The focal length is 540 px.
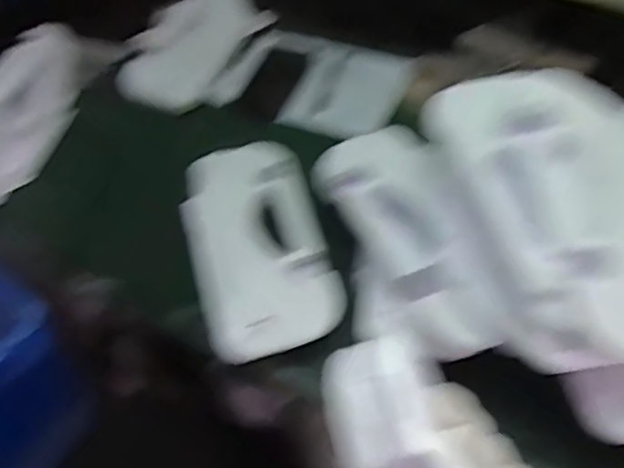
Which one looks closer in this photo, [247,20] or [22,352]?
[22,352]

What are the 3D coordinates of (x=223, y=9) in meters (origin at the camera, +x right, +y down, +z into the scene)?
(-0.139, -0.352, 0.851)

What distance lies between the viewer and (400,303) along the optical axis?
50.1 cm

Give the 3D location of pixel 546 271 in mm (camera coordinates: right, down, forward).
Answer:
(185, 29, 426)

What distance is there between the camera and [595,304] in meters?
0.408

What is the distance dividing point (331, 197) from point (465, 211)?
0.159 metres

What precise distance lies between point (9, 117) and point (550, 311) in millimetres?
670

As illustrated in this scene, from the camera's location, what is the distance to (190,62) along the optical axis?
2.697 ft

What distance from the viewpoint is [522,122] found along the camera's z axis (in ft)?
1.571

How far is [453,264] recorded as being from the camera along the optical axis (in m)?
0.486

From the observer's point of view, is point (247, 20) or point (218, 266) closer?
point (218, 266)

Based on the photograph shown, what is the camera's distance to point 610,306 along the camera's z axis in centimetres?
40.7

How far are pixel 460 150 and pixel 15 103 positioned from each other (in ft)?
1.851

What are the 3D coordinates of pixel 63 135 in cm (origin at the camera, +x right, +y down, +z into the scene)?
(-35.0, -13.8, 76.3)

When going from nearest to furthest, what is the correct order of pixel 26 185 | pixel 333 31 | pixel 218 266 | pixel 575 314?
pixel 575 314
pixel 218 266
pixel 26 185
pixel 333 31

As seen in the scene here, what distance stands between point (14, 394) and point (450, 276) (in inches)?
19.52

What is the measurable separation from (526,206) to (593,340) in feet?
0.386

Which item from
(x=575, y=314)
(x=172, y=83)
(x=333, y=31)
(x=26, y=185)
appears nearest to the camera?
(x=575, y=314)

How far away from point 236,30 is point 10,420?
2.048 feet

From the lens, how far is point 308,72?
86.4 cm

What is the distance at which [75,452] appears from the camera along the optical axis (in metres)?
0.726

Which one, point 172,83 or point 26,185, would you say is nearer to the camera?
point 26,185

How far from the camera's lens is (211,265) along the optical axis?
1.851ft
